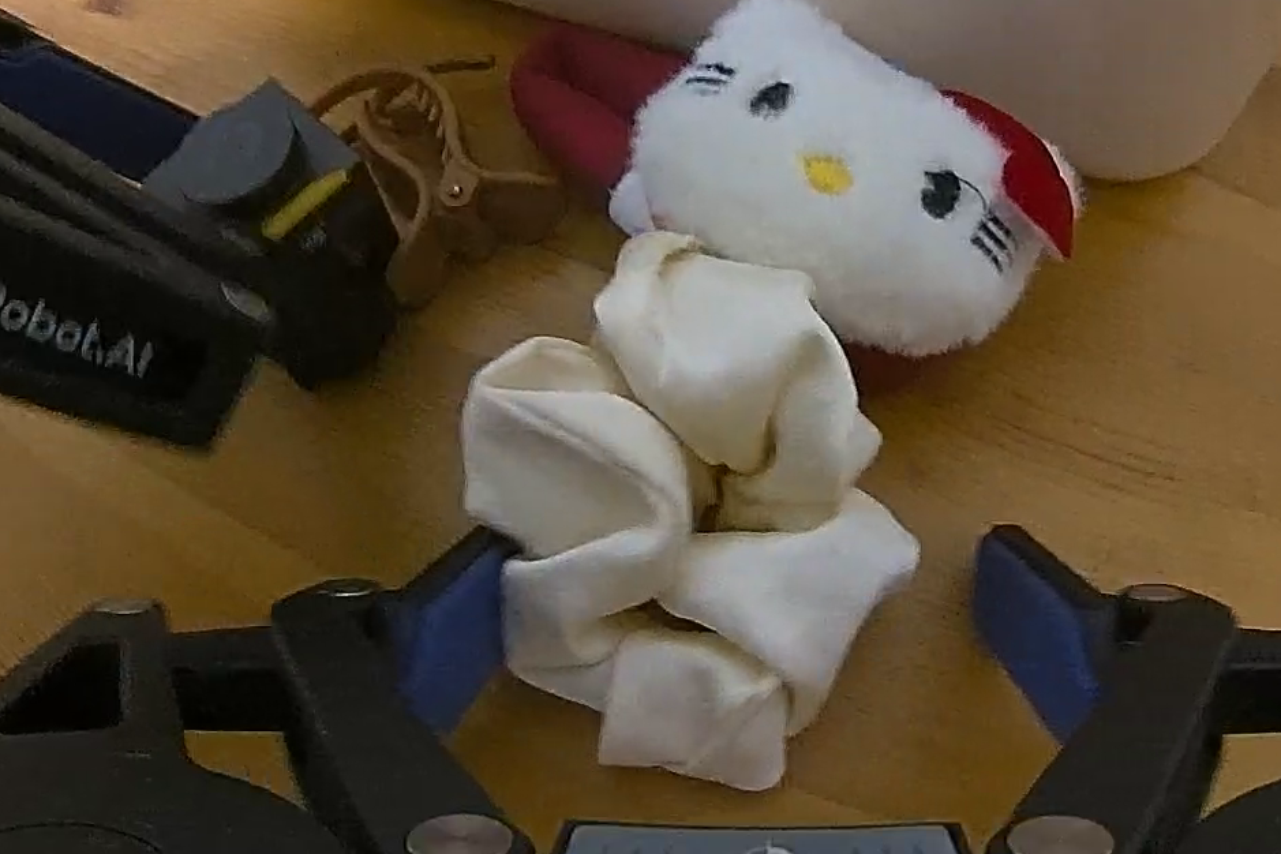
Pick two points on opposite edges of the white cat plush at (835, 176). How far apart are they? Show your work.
True size ≈ 6.5 cm
Endpoints: (662, 89), (1030, 275)
Apparent size = √((1030 − 662)² + (275 − 89)²) = 412 px
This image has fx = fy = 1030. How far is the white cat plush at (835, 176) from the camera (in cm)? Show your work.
Depth = focal length × true size / apparent size = 1030 × 6.5 / 412 = 16.2 cm
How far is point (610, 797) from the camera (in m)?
0.143
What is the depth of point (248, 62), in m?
0.221
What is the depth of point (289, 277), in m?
0.147
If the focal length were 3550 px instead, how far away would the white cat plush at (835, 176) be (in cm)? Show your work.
Depth = focal length × true size / apparent size = 3550 × 6.5 / 412 = 56.0 cm
